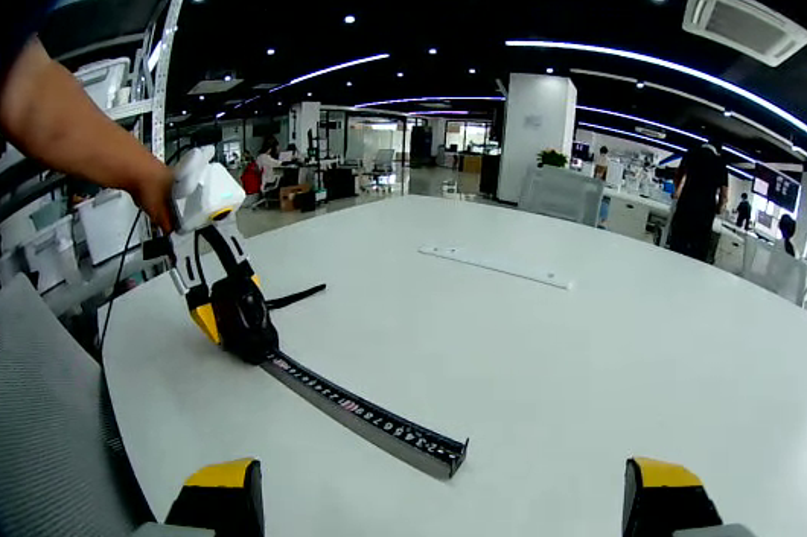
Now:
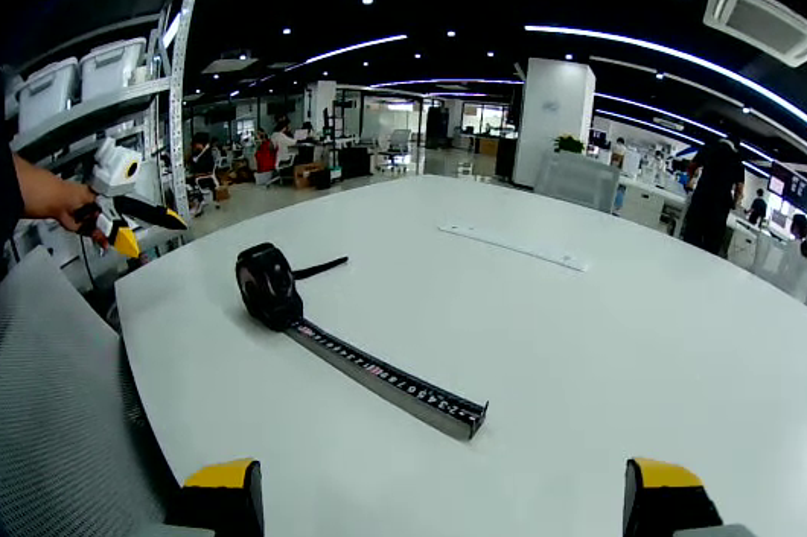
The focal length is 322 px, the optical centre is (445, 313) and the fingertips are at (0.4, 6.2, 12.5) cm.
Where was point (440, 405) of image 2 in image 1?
[418, 443]
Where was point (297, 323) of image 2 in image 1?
[272, 355]
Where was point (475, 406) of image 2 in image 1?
[455, 444]
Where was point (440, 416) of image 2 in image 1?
[418, 454]
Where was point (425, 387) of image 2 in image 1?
[402, 423]
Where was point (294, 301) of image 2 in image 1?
[269, 333]
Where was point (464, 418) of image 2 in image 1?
[443, 456]
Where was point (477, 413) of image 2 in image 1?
[457, 450]
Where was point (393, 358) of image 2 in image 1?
[367, 394]
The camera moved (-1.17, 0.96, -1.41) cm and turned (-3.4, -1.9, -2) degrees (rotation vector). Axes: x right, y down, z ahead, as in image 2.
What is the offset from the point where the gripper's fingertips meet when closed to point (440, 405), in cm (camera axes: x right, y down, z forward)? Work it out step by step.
In image 1: (418, 443)
Lens distortion: too large to triangulate
Depth by eye ~ 23.8 cm
Right of the camera ~ -0.4 cm
Down from the camera ~ 7.0 cm
Offset = (right, down, depth) - fingertips = (-0.4, 7.0, 23.8) - (0.4, 6.2, 12.5) = (-0.8, 0.8, 11.3) cm
Between the fingers? no
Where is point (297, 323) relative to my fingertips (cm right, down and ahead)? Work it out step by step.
In image 1: (272, 355)
Lens distortion: too large to triangulate
Depth by eye ~ 32.2 cm
Right of the camera ~ -16.0 cm
Down from the camera ~ 1.0 cm
Offset = (right, down, depth) - fingertips = (-16.0, 1.0, 32.2) - (0.4, 6.2, 12.5) = (-16.4, -5.2, 19.7) cm
Between the fingers? no
